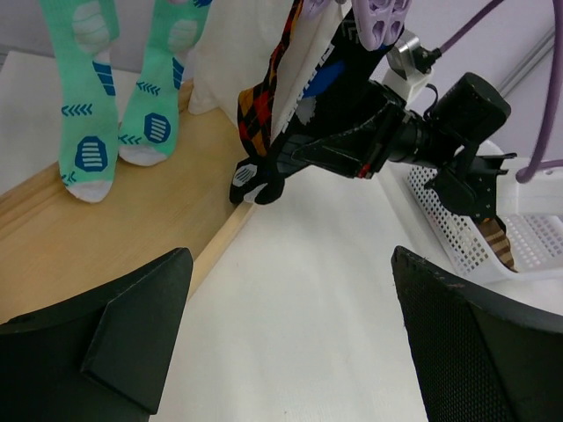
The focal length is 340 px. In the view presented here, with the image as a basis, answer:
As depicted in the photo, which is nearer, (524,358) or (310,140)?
(524,358)

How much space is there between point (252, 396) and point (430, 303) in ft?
1.141

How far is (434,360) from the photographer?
0.342 ft

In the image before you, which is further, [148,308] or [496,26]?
[496,26]

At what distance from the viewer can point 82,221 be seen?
0.443 metres

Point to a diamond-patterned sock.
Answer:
(264,110)

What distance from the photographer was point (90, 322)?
7.9 centimetres

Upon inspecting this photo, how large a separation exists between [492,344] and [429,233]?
64.8cm

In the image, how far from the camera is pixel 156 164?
54.2cm

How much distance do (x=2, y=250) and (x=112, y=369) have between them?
41.1 cm

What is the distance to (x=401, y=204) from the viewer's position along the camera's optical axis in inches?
27.62

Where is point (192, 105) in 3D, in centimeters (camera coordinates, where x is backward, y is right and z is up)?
(-64.0, -17.5, 19.7)

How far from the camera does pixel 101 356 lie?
83 millimetres

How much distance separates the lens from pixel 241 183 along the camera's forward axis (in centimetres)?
49.5

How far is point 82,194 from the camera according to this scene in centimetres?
43.9

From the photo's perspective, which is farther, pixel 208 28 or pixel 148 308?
pixel 208 28

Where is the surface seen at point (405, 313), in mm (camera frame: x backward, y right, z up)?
(-132, 46, -39)

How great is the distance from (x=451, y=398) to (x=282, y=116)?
1.079 feet

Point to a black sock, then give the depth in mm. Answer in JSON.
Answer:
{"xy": [343, 79], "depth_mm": 328}
